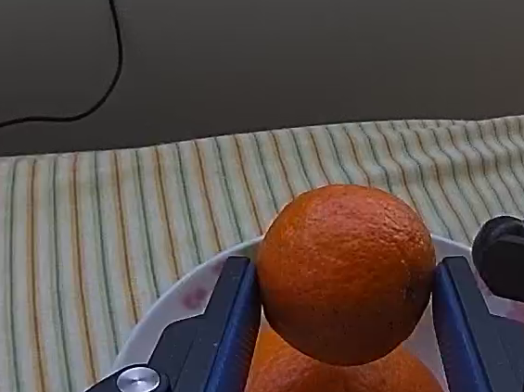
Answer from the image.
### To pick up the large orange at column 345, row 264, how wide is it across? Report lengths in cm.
It's about 3.3 centimeters across.

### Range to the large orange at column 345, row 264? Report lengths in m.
I'd say 0.097 meters.

